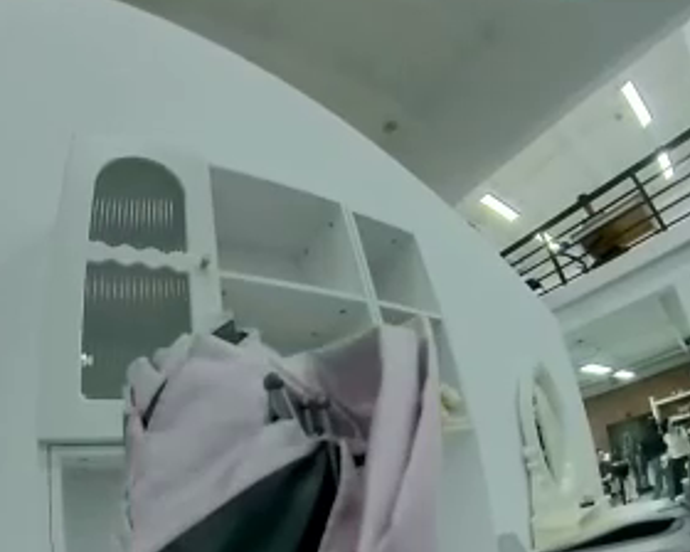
Between the surface at [400, 213] and the surface at [319, 70], what's closest to the camera?
The surface at [400, 213]
Where along the depth axis is the surface at [149, 77], counting from the camera? I need it in metres.
Roughly 1.34 m
So which is further, the surface at [255, 70] or the surface at [306, 235]?
The surface at [255, 70]
